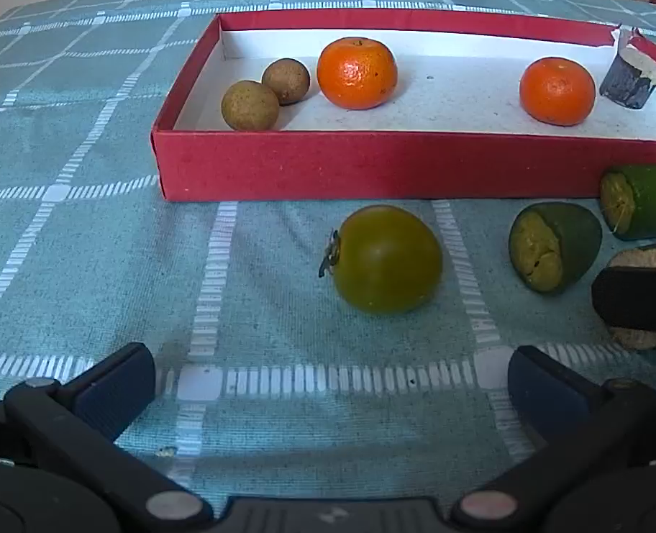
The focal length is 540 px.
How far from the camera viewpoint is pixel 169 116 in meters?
0.225

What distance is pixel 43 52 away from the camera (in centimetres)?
40.2

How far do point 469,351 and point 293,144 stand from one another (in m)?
0.102

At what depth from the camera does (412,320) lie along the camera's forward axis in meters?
0.176

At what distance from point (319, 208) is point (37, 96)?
24.1cm

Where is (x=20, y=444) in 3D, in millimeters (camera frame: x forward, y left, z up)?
(86, 58, -35)

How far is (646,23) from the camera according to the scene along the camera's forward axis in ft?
1.692

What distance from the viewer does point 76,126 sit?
28.6 centimetres

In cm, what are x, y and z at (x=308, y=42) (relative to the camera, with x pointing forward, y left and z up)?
(35.2, 1.4, 15.6)

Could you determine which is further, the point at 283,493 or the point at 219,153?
the point at 219,153

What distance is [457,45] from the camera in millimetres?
355

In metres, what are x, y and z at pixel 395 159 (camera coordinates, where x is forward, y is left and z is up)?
(0.210, -0.027, 0.043)

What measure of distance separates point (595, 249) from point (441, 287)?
0.196 feet

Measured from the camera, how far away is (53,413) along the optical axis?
0.083 m

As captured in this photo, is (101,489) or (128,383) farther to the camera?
(128,383)

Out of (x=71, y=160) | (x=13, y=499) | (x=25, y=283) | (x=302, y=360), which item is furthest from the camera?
(x=71, y=160)

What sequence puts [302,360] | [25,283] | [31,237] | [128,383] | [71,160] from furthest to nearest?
[71,160]
[31,237]
[25,283]
[302,360]
[128,383]

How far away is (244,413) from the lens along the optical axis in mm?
148

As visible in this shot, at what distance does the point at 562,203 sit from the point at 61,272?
0.627 feet

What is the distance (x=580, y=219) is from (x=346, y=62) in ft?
0.496

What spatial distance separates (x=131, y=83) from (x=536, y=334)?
299 millimetres

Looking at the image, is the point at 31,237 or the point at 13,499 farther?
the point at 31,237

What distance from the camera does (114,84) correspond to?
332 mm
